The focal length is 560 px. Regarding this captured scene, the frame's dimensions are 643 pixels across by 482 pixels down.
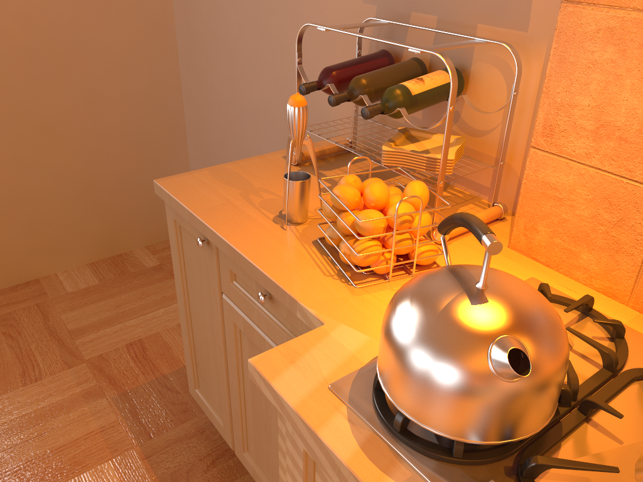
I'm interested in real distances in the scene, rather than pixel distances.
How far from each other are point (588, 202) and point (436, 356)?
0.53 m

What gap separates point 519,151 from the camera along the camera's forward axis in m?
1.26

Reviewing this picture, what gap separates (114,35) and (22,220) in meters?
0.90

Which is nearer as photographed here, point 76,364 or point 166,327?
point 76,364

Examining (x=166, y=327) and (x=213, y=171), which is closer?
(x=213, y=171)

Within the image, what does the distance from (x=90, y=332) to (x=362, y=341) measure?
1.71m

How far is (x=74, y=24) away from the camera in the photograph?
226 centimetres

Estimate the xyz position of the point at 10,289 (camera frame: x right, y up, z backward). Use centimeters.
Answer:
(-140, -22, -251)

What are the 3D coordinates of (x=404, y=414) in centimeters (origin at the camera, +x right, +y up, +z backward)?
(10, -22, -70)

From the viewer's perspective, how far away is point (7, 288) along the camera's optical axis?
8.26 feet

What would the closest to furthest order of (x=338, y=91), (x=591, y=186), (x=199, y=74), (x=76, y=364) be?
(x=591, y=186) → (x=338, y=91) → (x=76, y=364) → (x=199, y=74)

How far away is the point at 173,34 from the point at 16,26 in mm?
640

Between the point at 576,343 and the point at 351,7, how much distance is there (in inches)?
43.4

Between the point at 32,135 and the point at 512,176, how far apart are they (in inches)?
77.7

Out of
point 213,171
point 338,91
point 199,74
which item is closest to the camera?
point 338,91

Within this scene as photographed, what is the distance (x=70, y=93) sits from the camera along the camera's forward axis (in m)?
2.35

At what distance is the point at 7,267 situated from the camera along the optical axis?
8.17ft

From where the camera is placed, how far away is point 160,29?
8.10 ft

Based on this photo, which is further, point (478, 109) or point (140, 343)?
point (140, 343)

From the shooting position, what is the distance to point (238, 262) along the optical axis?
115cm

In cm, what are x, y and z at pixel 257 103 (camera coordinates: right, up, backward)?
(-24, 52, -212)

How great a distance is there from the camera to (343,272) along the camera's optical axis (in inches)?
42.0

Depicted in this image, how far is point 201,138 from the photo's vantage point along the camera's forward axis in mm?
2620
